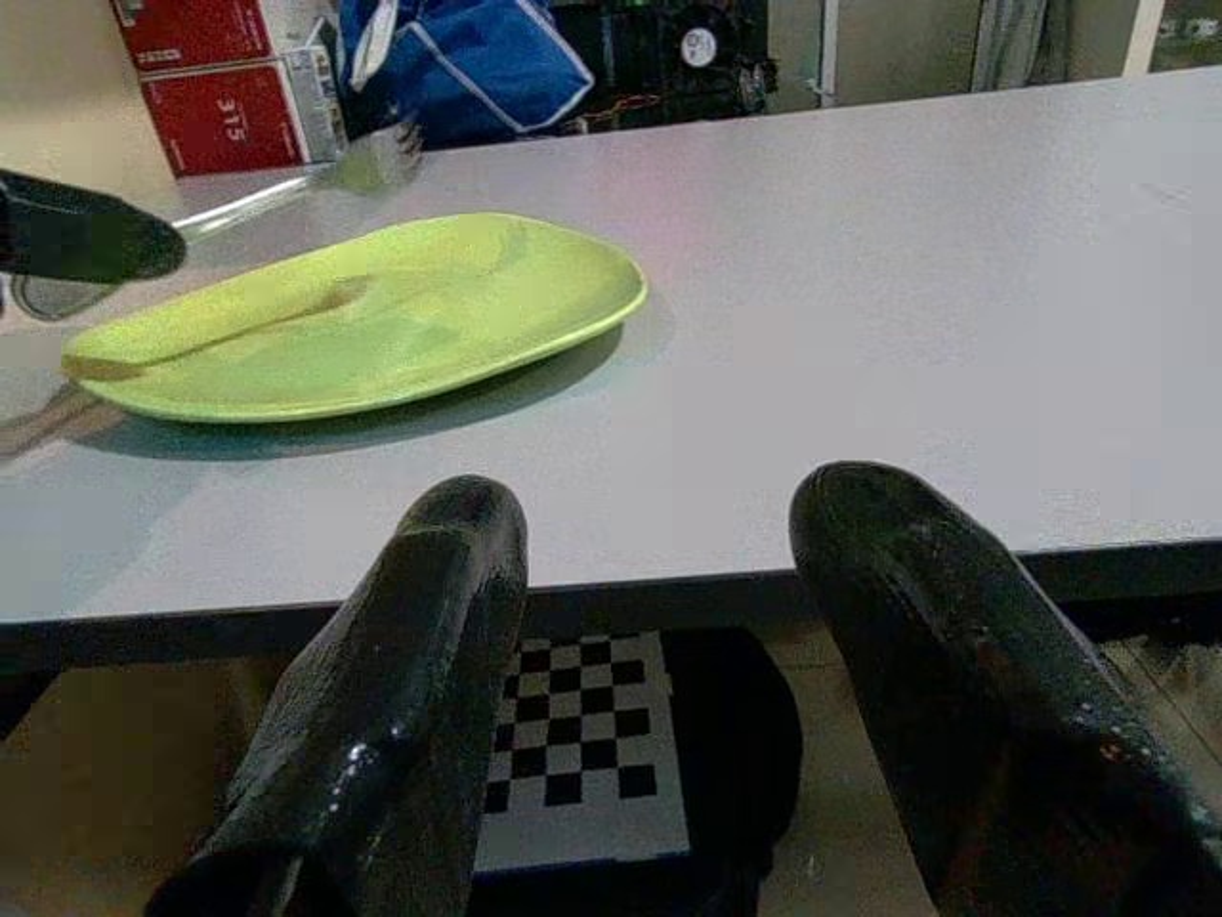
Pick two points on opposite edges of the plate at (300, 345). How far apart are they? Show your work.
True size ≈ 19.7 cm
Edge pixels: (116, 403), (614, 248)
Size in the image = sqrt((614 - 116)^2 + (403 - 248)^2) = 522 px
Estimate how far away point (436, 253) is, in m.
0.39
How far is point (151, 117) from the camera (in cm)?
82.2
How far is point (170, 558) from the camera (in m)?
0.20
